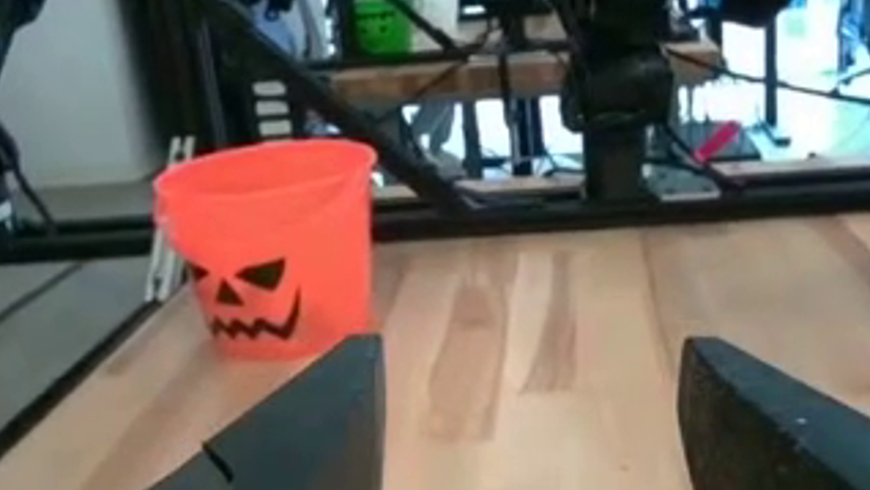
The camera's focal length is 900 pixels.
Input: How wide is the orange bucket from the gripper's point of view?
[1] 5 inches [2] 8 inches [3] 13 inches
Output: [1] 5 inches
